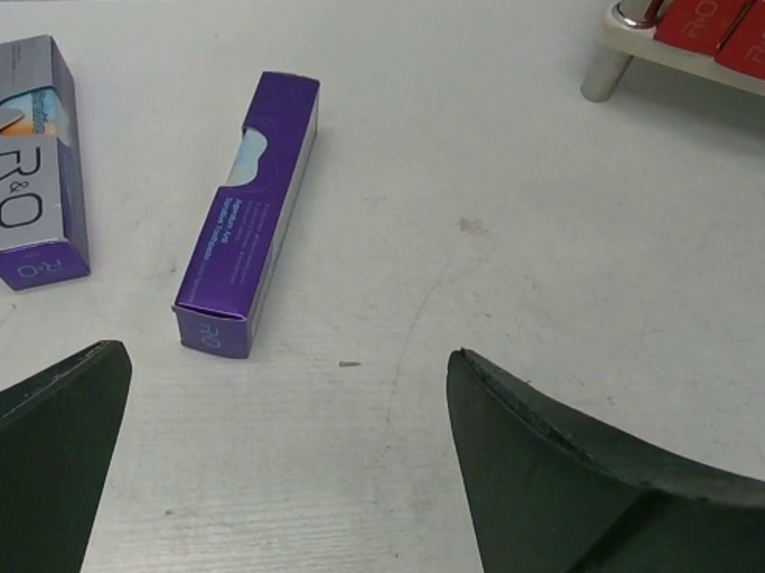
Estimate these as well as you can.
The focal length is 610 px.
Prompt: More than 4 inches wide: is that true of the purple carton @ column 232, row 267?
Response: No.

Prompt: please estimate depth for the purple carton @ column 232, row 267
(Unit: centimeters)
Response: That's 32.2 centimeters.

